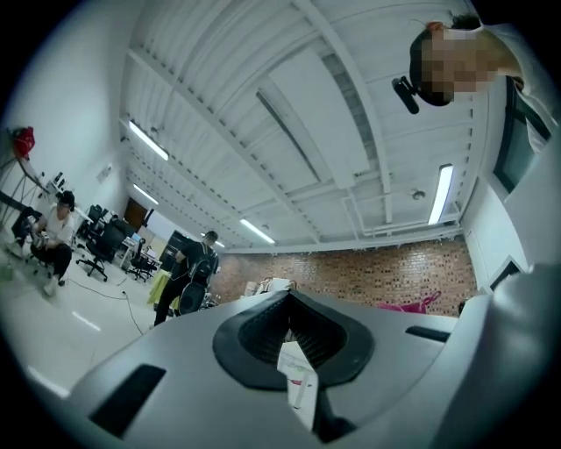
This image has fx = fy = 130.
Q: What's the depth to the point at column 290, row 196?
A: 270cm.
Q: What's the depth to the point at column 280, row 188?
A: 257cm.
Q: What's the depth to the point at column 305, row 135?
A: 135cm.
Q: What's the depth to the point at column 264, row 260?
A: 457cm.
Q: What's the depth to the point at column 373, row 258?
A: 254cm.
